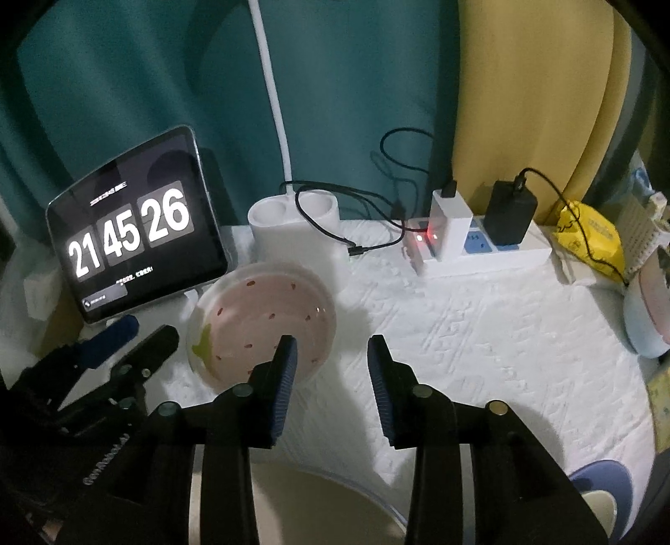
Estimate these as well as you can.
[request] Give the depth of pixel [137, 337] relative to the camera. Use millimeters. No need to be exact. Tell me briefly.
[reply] 233 mm or so.
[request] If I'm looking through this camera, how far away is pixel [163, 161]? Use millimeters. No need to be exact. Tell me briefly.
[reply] It's about 208 mm away.
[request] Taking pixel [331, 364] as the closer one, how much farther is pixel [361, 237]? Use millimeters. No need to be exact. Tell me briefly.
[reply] Pixel [361, 237] sits 87 mm further back.
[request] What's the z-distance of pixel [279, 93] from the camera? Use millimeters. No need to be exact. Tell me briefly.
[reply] 177 mm, roughly.
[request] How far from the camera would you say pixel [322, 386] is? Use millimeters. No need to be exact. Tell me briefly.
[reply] About 199 mm from the camera.
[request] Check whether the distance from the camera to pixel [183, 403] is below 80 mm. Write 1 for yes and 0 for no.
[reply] 0
